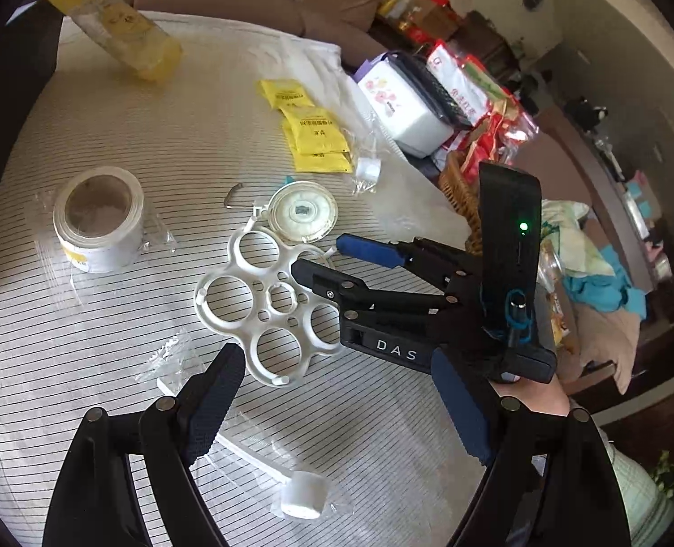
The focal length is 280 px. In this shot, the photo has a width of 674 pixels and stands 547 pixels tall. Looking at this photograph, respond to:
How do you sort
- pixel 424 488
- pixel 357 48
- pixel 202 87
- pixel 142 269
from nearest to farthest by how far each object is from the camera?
1. pixel 142 269
2. pixel 424 488
3. pixel 202 87
4. pixel 357 48

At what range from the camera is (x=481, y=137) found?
0.38 m

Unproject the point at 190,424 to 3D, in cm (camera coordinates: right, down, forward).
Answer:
(-4.3, 4.4, 6.4)

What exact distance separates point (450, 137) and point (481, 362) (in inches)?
17.81

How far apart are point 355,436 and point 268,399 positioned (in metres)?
0.07

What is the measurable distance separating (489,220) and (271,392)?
156mm

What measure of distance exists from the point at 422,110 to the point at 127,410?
0.48 meters

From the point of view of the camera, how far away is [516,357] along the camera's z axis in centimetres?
12.0

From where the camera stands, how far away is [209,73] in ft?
0.82

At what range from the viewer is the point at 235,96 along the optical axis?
257 millimetres

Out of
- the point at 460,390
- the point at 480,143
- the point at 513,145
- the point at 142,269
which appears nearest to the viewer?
the point at 460,390

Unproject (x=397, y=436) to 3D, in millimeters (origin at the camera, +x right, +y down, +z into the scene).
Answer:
(49, 133, 194)

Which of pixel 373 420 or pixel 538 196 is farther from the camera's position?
pixel 373 420

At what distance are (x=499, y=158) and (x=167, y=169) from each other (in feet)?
1.68

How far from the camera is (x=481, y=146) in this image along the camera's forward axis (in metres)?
0.38

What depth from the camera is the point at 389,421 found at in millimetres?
197

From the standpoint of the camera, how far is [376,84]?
40.6 centimetres

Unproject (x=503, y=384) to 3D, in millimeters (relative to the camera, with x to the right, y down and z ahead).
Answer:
(99, 66, 133)

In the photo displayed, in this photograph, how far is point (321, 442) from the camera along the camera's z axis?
0.525 ft

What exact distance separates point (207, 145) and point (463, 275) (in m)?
0.23

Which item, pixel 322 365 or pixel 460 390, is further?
pixel 322 365

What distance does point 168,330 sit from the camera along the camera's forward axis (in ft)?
0.45

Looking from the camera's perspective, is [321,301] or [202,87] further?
[202,87]
